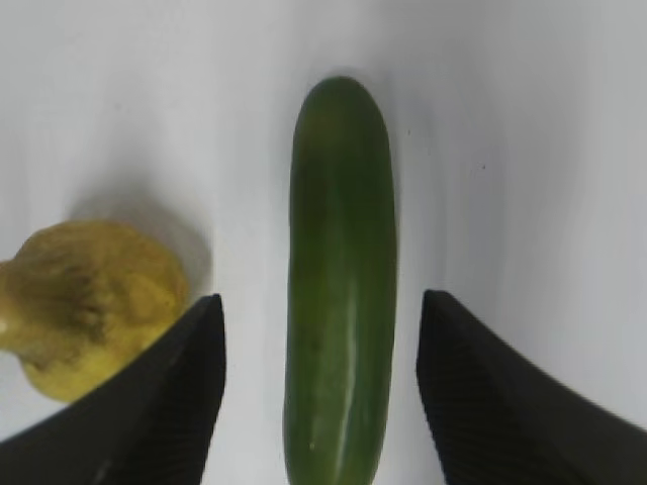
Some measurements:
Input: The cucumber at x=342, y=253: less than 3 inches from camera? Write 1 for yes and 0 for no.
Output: 0
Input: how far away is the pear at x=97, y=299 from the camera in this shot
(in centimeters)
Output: 17.3 centimeters
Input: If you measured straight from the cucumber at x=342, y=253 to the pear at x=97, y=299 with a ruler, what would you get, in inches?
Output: 3.4 inches
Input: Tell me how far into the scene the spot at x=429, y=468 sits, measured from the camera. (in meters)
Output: 0.229 meters
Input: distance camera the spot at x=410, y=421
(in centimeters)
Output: 22.7 centimeters
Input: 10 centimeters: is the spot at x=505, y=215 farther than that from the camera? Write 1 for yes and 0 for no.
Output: 1
